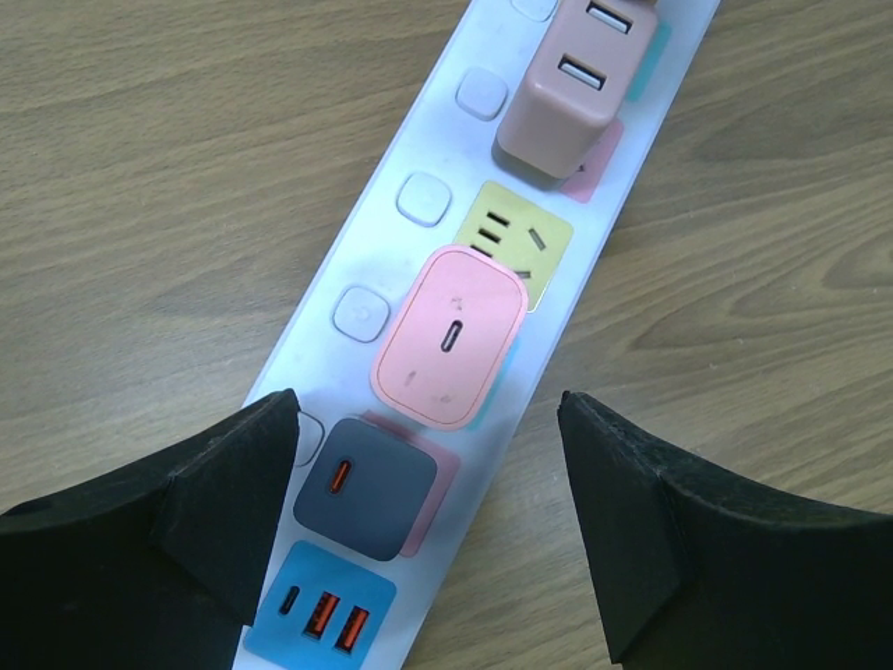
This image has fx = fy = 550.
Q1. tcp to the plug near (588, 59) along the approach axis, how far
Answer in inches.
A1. 2.4 inches

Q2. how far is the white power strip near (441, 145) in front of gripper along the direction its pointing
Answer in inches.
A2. 3.1 inches

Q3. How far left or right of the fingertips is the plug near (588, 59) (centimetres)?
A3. Right 4.1 centimetres

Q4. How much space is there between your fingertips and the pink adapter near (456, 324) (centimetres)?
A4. 3.0 centimetres

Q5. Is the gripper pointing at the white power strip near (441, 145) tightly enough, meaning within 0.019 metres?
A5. No

